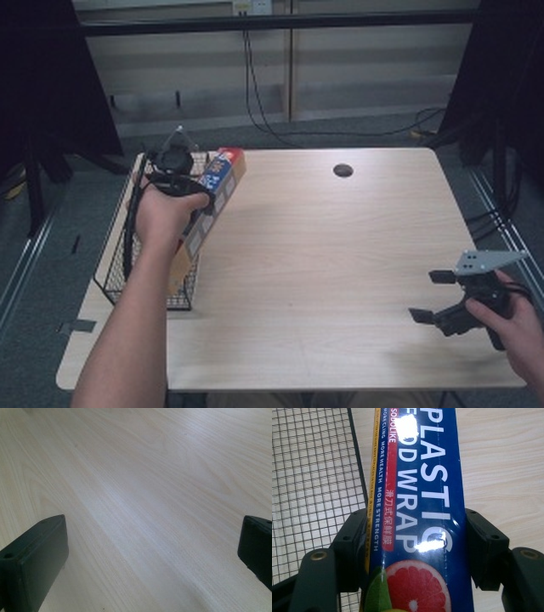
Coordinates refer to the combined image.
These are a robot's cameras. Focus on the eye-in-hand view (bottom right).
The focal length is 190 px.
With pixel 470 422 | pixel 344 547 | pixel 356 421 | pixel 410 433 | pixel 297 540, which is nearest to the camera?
pixel 344 547

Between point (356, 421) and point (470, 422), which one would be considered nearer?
point (356, 421)

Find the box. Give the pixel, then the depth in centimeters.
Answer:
(419,513), 8.2 centimeters

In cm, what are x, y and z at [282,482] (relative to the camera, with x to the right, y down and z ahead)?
(-19.4, -4.3, 27.1)

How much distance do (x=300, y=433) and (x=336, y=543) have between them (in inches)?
11.74

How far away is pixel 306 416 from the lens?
29.3 cm

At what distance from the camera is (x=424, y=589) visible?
73 mm

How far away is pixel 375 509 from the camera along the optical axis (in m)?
0.083

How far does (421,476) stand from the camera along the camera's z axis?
8.9 centimetres

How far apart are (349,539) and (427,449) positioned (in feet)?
0.193

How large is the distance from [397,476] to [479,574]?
0.180 ft

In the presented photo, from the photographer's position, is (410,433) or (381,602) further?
(410,433)

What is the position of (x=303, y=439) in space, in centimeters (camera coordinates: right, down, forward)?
(-17.0, -11.5, 28.6)

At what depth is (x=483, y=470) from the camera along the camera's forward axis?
0.315 metres

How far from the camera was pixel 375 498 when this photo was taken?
0.280ft

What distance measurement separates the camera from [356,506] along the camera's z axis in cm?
28.2

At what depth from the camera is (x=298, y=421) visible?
0.290 metres

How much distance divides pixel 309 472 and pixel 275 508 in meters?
0.075

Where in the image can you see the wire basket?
[295, 484]
